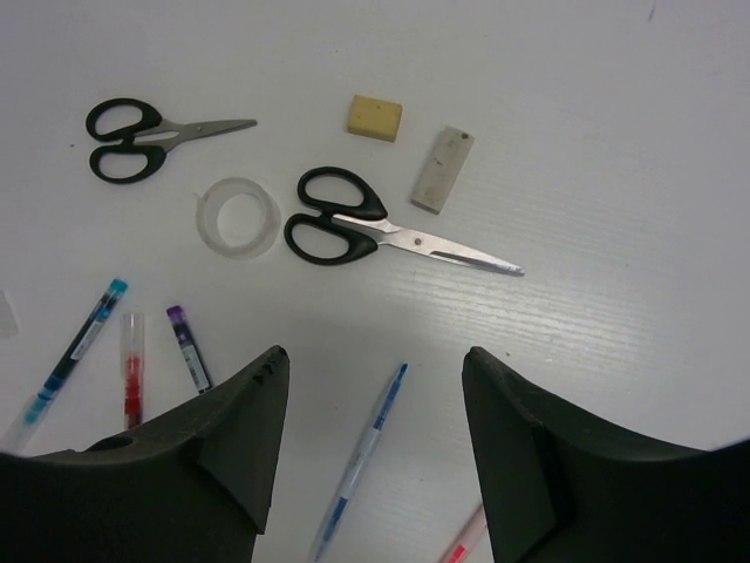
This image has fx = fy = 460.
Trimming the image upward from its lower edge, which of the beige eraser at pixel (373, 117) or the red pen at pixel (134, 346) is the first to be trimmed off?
the red pen

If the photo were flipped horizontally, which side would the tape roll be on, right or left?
right

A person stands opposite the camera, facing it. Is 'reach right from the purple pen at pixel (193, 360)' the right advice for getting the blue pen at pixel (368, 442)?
no

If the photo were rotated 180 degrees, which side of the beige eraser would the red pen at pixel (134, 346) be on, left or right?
right

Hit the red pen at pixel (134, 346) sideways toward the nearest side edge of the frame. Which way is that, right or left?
left

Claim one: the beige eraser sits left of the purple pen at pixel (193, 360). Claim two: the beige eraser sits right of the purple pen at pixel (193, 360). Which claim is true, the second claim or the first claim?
the second claim

